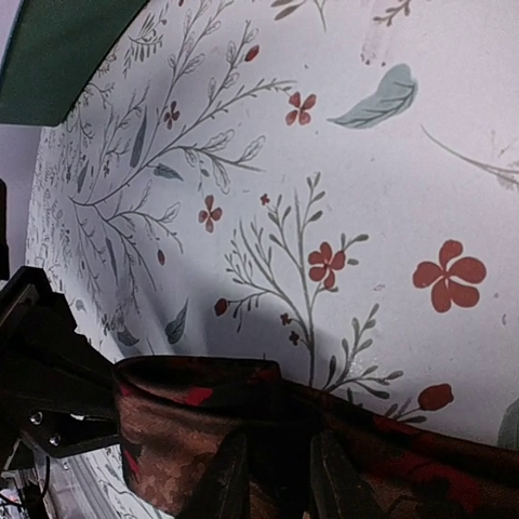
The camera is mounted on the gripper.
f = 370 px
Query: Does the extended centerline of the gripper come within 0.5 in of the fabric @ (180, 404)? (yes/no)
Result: No.
